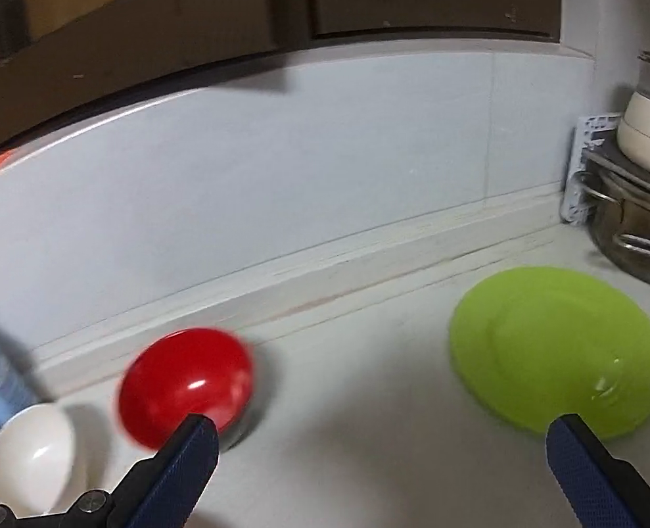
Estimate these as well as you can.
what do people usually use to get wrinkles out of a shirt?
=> an iron
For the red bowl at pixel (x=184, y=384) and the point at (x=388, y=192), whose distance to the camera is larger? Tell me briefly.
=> The point at (x=388, y=192) is the farther one.
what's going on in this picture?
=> a gripper is reaching over a pale counter that has a red bowl, a white bowl and a green plate on it, with a metal pot off to the right.
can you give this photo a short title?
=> colorful dishes on a kitchen counter
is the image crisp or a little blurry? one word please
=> blurry
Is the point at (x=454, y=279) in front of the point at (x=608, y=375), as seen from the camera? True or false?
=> False
